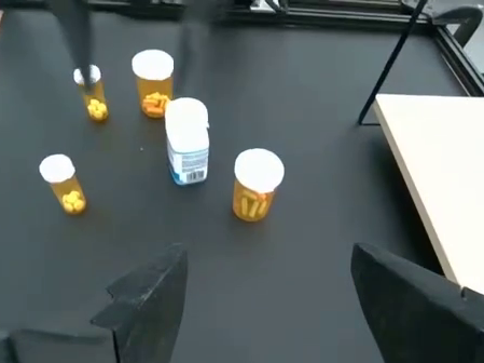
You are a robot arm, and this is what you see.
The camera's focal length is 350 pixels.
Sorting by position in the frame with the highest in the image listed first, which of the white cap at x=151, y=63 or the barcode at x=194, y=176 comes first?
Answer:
The white cap
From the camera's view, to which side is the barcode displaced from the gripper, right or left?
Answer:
Left
